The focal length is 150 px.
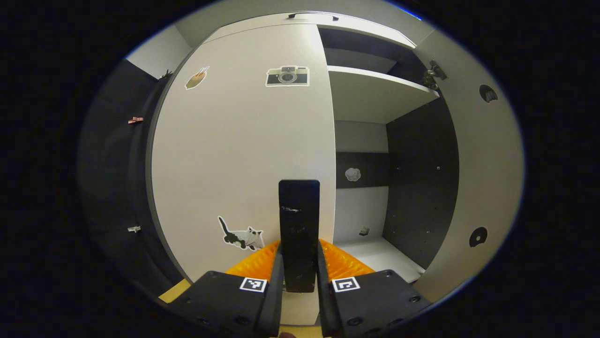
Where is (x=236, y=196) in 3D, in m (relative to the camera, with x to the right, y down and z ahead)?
(-0.070, 0.030, 0.149)

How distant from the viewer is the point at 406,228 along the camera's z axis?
33.2cm

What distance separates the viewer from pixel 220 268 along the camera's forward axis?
0.153m

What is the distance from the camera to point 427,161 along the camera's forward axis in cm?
26.5

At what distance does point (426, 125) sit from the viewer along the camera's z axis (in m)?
0.247

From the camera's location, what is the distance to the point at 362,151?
1.514ft

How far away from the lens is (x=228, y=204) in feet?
0.488

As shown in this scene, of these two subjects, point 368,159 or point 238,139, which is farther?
point 368,159

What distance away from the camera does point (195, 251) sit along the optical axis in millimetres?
150

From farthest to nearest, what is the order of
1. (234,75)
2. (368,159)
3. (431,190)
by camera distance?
(368,159)
(431,190)
(234,75)

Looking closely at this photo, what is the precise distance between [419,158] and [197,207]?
1.488 ft

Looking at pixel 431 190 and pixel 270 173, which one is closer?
pixel 270 173

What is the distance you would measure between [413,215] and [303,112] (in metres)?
0.393

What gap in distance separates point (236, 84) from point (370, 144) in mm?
438

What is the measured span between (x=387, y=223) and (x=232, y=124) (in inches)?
21.82

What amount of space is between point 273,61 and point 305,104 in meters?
0.092

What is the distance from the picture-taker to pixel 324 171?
14.9cm

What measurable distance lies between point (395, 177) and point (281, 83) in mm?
443

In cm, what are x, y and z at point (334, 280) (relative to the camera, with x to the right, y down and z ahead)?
(1.8, 7.1, 6.5)

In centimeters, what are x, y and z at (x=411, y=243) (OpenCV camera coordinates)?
(29.8, 22.2, 29.0)

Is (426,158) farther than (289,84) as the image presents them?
Yes

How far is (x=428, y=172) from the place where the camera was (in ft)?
0.862

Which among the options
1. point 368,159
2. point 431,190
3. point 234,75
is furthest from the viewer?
point 368,159
